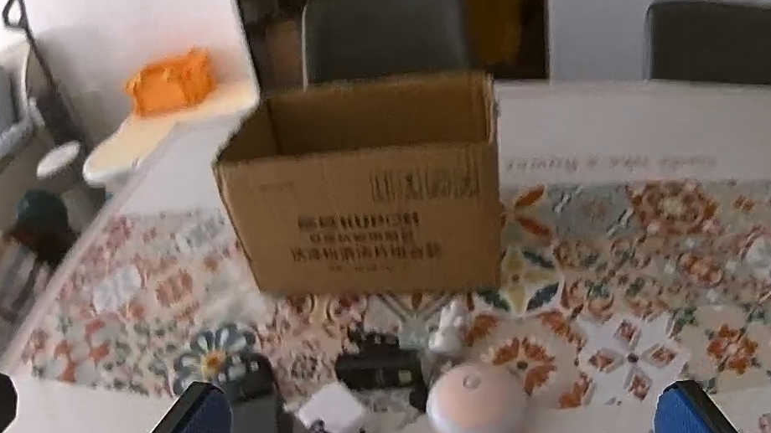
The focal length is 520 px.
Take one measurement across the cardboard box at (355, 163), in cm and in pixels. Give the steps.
Physical size ≈ 20.2 cm
Edge pixels: (352, 83), (362, 293)
Apparent size = √((362 - 352)² + (293 - 83)²) = 210 px
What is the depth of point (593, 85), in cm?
79.7
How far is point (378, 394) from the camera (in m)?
0.394
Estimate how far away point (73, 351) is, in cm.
45.0
